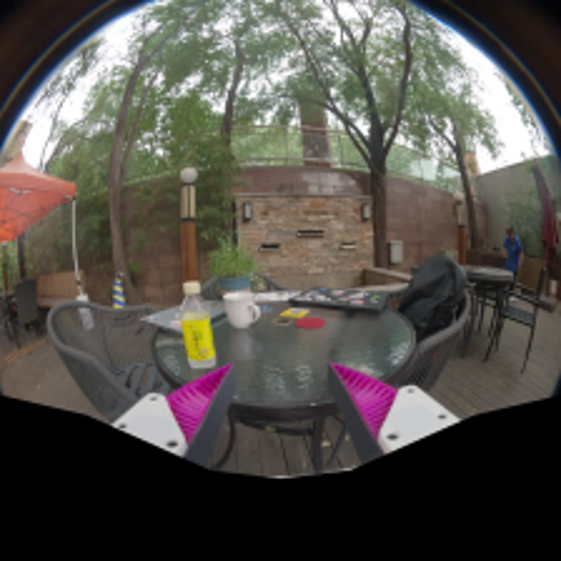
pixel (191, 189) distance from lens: 267 cm
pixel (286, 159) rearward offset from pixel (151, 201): 58 cm
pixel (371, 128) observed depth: 298 cm
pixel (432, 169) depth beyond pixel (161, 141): 91 cm
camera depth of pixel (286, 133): 339 cm
